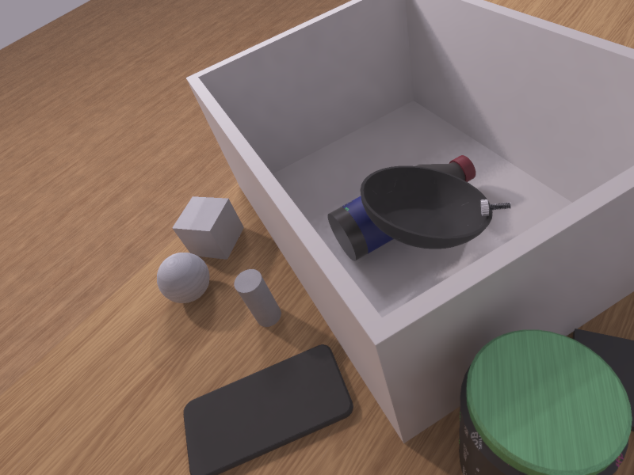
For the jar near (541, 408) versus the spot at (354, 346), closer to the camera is the jar near (541, 408).
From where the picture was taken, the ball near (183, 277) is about 18.2 inches away.
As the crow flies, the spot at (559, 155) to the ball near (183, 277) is 16.1 inches.
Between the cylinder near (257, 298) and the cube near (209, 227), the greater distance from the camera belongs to the cube.
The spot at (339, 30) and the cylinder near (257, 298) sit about 13.5 inches from each other.
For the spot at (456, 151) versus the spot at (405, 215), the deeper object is the spot at (456, 151).
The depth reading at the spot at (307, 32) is 20.3 inches.
